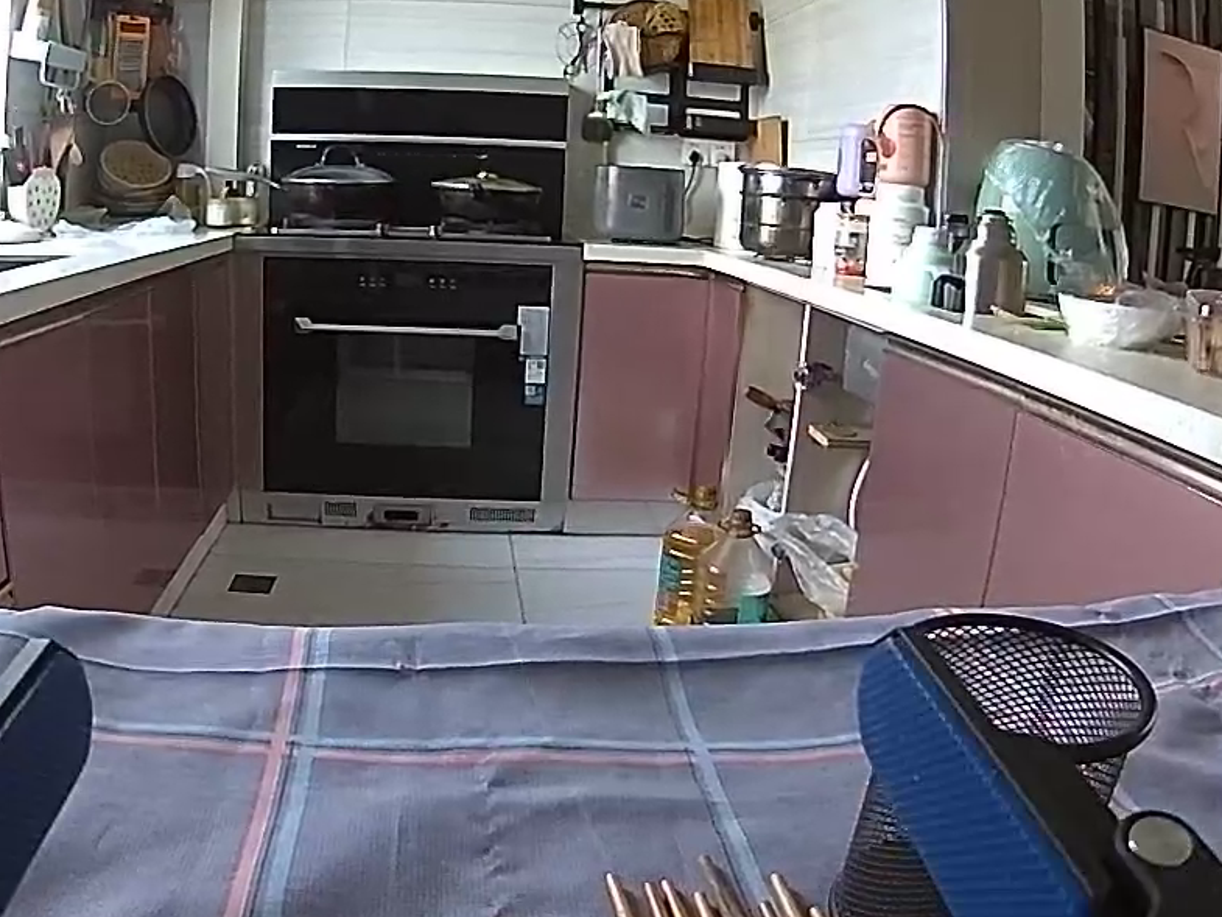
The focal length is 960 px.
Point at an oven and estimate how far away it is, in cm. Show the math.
Location: (417, 394)
Opposite edges: (261, 380), (573, 385)
Apparent span = √((573 − 261)² + (385 − 380)²) = 312 px
Real span ≈ 82.5 cm
Distance = focal length × real span / apparent span = 960 × 82.5 / 312 = 253.8 cm
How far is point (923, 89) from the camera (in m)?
1.832
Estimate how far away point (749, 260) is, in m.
2.244
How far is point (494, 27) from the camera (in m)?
2.886
